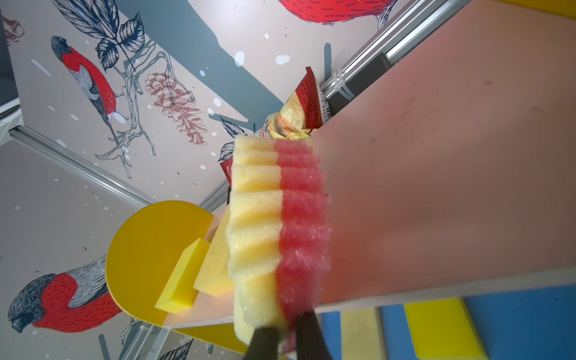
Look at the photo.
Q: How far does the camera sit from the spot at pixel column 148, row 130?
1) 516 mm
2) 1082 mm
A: 1
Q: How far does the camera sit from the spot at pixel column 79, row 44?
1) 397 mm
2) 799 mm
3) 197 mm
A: 1
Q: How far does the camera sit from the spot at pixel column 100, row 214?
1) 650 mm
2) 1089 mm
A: 1
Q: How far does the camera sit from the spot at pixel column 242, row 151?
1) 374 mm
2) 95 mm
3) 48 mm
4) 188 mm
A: 2
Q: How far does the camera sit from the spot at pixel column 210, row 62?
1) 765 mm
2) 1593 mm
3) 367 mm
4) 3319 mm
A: 3
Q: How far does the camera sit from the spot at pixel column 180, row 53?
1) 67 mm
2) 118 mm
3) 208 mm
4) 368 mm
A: 4
